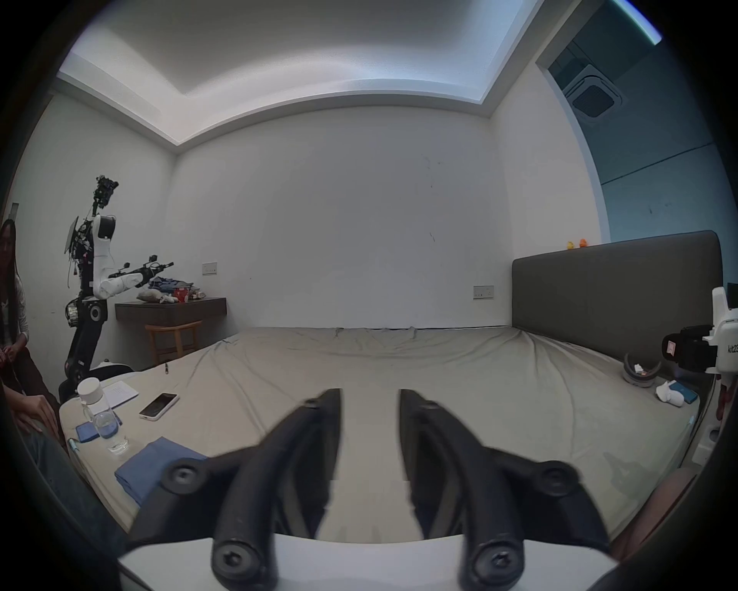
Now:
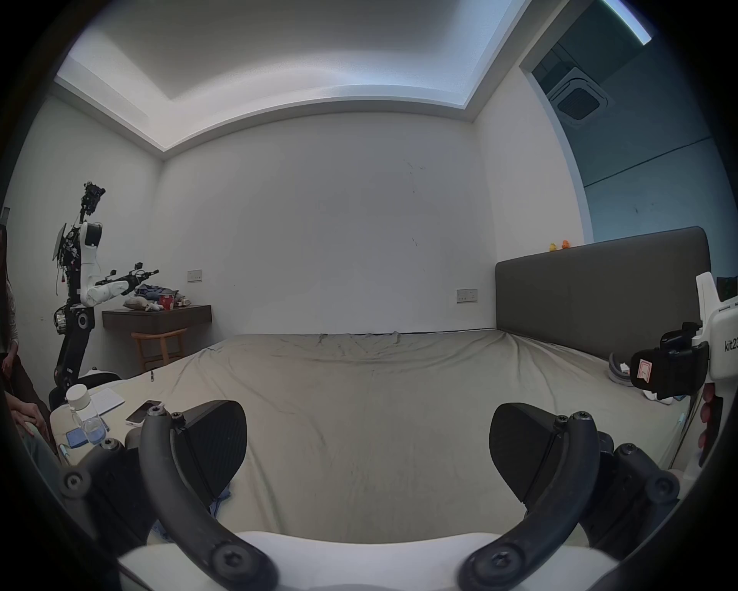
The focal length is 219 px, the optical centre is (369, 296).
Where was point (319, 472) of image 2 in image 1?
[343, 467]
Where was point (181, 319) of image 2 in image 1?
[195, 311]
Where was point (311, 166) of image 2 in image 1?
[327, 160]
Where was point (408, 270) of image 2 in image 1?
[425, 265]
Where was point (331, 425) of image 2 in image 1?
[352, 419]
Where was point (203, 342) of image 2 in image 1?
[218, 334]
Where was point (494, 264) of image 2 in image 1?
[511, 261]
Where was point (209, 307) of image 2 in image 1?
[224, 300]
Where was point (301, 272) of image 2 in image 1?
[318, 266]
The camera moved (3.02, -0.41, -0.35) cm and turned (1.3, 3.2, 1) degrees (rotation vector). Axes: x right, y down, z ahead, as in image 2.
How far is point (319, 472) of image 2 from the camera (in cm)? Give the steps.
Match in image 1: (343, 467)
Lens distortion: too large to triangulate
Depth: about 30.5 cm
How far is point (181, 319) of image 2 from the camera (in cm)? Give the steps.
Match in image 1: (195, 311)
Lens distortion: too large to triangulate
Depth: about 111.3 cm
